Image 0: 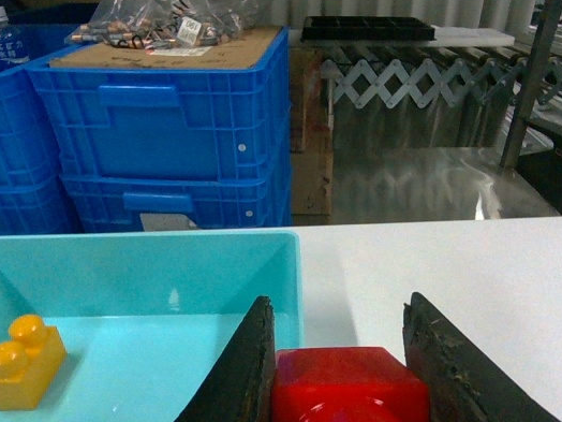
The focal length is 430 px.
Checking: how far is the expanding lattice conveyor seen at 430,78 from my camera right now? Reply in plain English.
In camera coordinates, the expanding lattice conveyor seen at 430,78 has a depth of 146.2 cm.

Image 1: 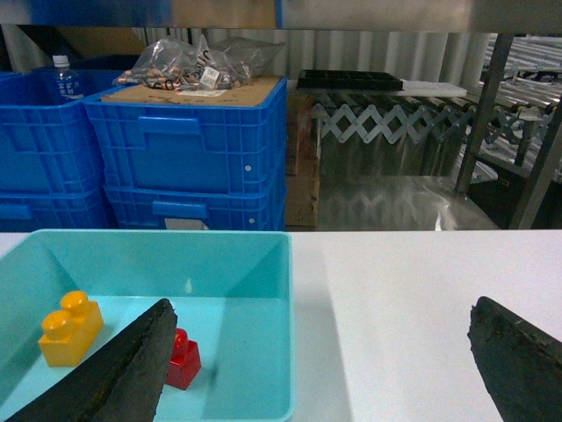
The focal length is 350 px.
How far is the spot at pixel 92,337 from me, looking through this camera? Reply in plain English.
The depth of the spot at pixel 92,337 is 39.5 cm.

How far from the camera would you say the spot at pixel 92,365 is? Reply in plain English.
The z-distance from the camera to the spot at pixel 92,365 is 7.4 cm.

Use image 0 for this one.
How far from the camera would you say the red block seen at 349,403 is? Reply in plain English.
The depth of the red block seen at 349,403 is 7.5 cm.

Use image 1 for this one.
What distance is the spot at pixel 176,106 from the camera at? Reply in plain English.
From where the picture was taken, the spot at pixel 176,106 is about 58.0 cm away.

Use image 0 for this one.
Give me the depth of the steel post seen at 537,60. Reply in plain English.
The depth of the steel post seen at 537,60 is 118.1 cm.

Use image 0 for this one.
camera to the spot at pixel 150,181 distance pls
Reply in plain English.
The camera is separated from the spot at pixel 150,181 by 64.4 cm.

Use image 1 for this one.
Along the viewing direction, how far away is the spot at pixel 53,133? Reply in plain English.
The camera is separated from the spot at pixel 53,133 by 58.3 cm.

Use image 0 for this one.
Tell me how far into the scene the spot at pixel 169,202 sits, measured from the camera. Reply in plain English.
The distance between the camera and the spot at pixel 169,202 comes out to 64.2 cm.

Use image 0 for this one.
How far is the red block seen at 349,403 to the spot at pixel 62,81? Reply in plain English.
The 3D distance between the red block seen at 349,403 and the spot at pixel 62,81 comes to 62.8 cm.

